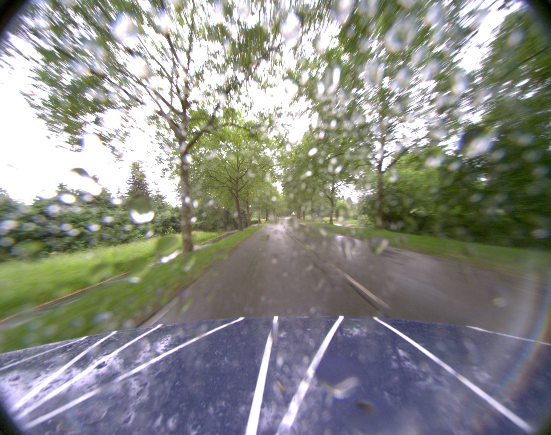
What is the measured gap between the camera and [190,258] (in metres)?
8.53

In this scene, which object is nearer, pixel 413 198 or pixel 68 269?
pixel 68 269

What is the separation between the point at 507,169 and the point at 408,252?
11.9 metres

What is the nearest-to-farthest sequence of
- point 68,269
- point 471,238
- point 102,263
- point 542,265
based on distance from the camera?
point 542,265 → point 68,269 → point 102,263 → point 471,238

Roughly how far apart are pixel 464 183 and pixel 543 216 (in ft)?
15.9

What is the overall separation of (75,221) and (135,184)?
67.7ft

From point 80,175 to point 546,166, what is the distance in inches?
1627

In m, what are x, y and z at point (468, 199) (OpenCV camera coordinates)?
(13.96, -1.50, 14.05)

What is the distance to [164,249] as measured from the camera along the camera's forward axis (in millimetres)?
18002

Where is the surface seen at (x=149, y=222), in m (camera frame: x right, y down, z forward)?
(-19.40, 0.39, 29.45)

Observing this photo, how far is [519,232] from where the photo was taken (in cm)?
1278

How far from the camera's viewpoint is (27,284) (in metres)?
8.08

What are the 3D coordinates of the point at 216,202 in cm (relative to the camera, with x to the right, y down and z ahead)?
(-1347, -373, 4323)

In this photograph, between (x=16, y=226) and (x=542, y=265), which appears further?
(x=16, y=226)

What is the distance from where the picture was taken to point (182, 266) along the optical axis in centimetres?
627

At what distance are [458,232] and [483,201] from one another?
4460mm

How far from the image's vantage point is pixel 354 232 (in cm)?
1512

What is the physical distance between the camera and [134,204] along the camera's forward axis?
3639cm

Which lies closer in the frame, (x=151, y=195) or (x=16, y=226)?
(x=16, y=226)

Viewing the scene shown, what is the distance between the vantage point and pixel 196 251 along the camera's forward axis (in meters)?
11.1

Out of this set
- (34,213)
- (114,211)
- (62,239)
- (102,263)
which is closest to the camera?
(102,263)

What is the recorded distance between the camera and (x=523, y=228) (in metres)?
10.9

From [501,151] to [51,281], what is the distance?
27.3m
